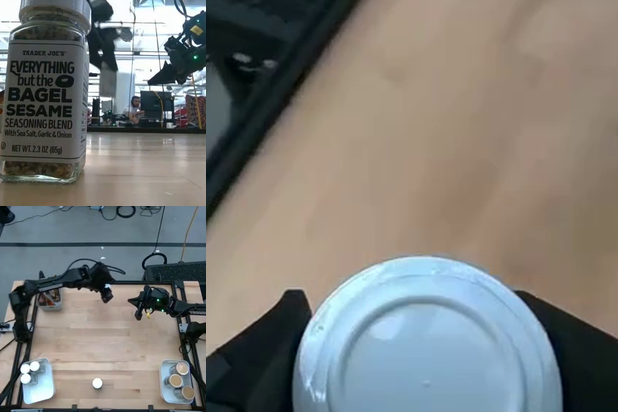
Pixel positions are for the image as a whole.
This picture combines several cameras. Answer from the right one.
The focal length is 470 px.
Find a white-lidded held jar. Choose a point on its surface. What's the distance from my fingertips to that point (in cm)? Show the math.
Where the fingertips would meet: pixel (409, 321), depth: about 11.0 cm
White-lidded held jar: pixel (427, 376), depth: about 7.8 cm
Ahead = object depth - fingertip depth = 7.8 - 11.0 = -3.2 cm
Right of the fingertips: about 0.0 cm
Down from the fingertips: about 0.4 cm
Straight-line distance = sqrt(ahead^2 + right^2 + down^2) = sqrt((-3.2)^2 + 0.0^2 + 0.4^2) = 3.2 cm
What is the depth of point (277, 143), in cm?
33.5
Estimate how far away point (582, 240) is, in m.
0.311
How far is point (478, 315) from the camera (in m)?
0.080
